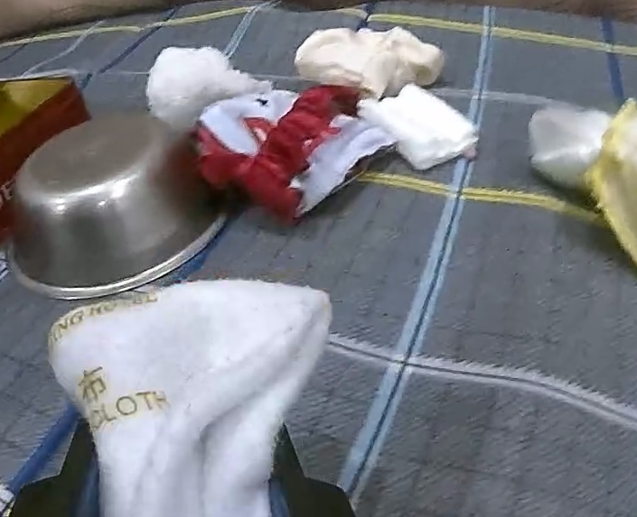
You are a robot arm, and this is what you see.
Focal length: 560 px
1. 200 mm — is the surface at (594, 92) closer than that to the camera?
No.
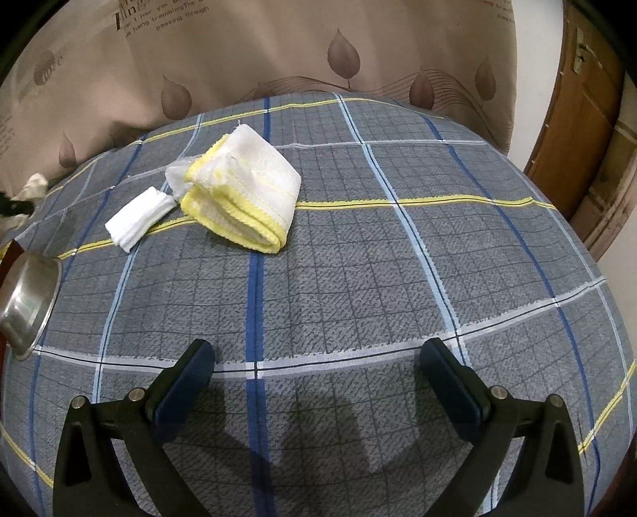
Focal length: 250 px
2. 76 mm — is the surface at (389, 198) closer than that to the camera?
No.
